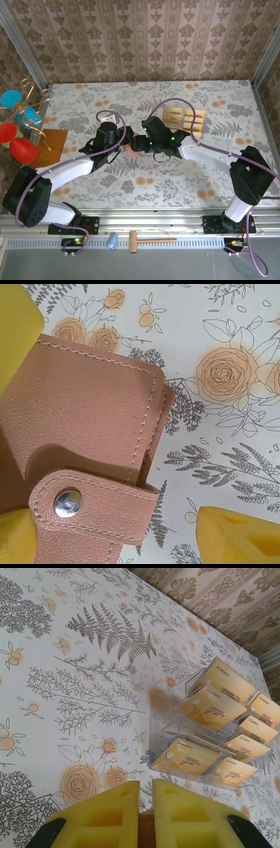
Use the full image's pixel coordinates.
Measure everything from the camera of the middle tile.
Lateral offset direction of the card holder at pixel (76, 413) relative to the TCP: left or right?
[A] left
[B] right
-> [A] left
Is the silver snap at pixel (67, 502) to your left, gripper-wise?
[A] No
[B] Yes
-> [B] Yes
